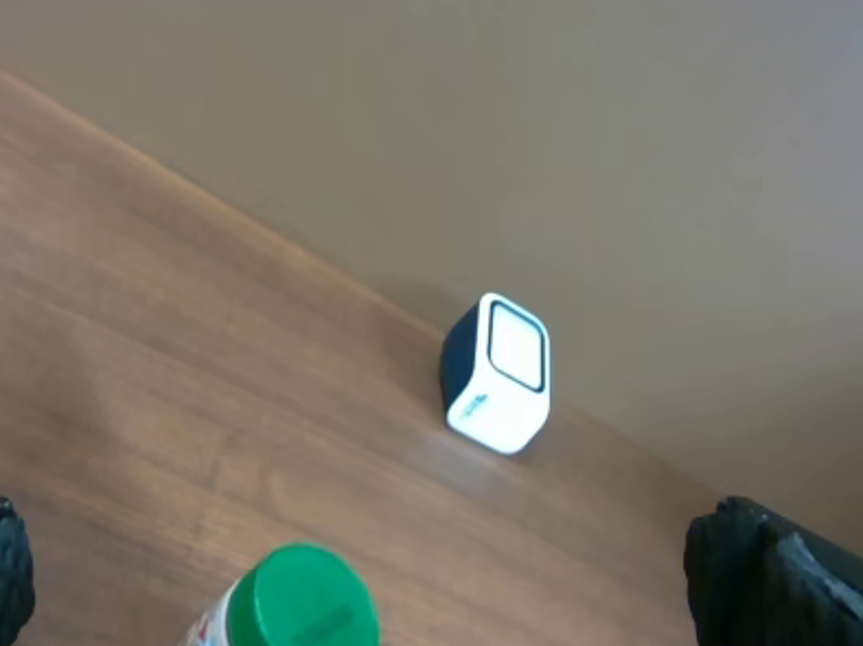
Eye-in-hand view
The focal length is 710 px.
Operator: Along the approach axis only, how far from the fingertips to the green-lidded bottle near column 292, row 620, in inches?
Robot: 2.9in
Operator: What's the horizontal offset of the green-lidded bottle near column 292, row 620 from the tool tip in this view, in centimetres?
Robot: 2.2cm to the left
